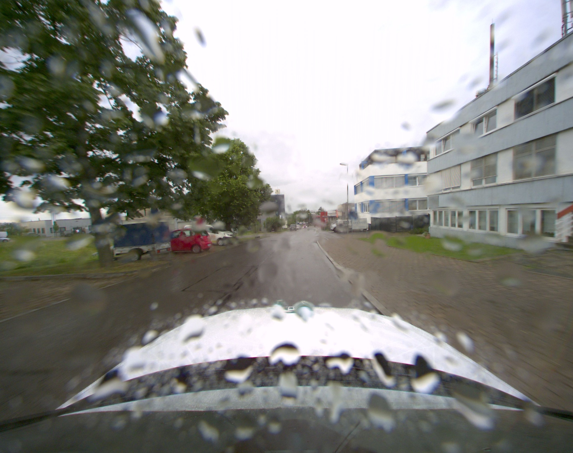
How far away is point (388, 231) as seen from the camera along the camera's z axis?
83.2ft

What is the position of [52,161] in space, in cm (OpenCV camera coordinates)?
(-596, -156, 537)

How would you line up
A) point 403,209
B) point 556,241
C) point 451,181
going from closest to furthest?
point 556,241 < point 451,181 < point 403,209

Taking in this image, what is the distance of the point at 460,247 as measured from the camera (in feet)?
39.4

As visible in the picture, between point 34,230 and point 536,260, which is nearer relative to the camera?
point 536,260

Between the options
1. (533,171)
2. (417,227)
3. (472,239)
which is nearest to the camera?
(533,171)

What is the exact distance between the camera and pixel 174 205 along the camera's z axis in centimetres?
1092

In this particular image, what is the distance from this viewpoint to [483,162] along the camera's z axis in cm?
1438

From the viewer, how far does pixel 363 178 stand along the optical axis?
32280 mm

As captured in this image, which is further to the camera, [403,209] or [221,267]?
[403,209]

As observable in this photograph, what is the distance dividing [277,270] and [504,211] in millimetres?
14756

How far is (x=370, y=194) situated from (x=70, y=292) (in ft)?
95.9

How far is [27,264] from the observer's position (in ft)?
32.0

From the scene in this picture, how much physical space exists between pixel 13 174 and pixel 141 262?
472 cm

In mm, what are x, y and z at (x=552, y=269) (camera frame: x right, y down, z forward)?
(6279, 1039, 5134)

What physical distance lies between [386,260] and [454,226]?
13.7 m

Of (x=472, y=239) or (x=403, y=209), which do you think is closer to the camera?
(x=472, y=239)

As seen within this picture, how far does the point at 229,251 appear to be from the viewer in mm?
13226

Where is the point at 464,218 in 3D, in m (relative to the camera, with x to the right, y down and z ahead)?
(13.26, -0.51, 16.35)

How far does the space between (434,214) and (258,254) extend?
18.0 meters

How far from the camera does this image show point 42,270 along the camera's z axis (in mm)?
7936

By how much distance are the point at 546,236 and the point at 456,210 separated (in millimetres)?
6770

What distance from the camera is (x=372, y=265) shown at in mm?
7406
